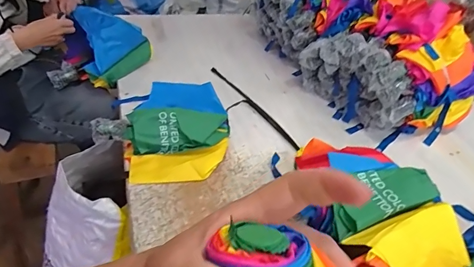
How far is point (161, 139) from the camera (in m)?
0.789
